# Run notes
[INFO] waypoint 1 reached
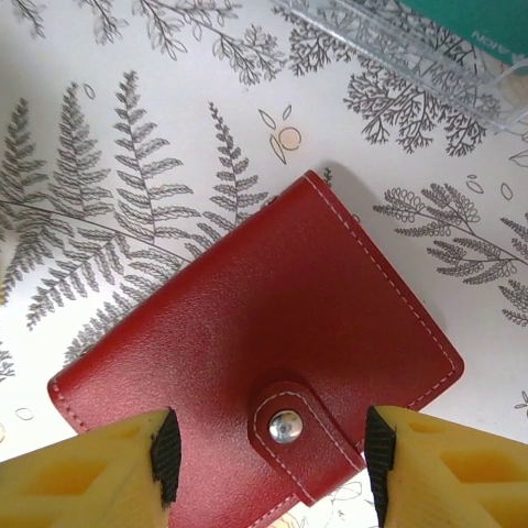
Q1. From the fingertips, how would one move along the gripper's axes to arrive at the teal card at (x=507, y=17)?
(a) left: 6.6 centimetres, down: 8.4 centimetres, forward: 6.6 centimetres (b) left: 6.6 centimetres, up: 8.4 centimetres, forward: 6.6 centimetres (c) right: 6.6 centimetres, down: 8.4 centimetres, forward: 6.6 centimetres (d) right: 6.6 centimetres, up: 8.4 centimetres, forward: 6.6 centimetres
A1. d

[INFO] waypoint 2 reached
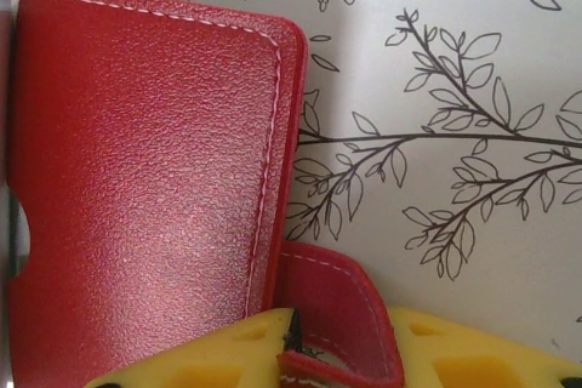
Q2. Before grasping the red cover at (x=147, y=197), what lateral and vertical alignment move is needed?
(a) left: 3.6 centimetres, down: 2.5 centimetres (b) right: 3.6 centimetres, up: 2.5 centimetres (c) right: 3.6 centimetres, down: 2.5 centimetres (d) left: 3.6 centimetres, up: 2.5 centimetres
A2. d

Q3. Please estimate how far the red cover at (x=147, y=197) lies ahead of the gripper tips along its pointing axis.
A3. 0.8 centimetres

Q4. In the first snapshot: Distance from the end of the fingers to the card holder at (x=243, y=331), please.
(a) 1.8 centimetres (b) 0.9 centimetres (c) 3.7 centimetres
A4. c

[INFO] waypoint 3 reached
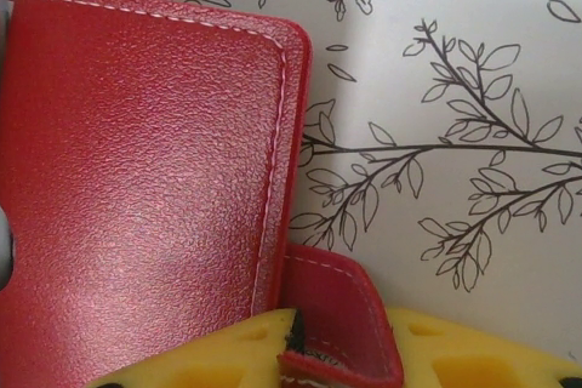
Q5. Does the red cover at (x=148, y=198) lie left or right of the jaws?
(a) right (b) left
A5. b

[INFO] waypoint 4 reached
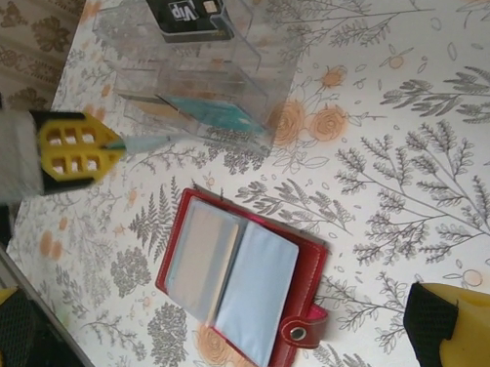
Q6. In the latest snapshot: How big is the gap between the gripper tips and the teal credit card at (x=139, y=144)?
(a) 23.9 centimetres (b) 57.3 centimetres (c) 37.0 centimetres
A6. a

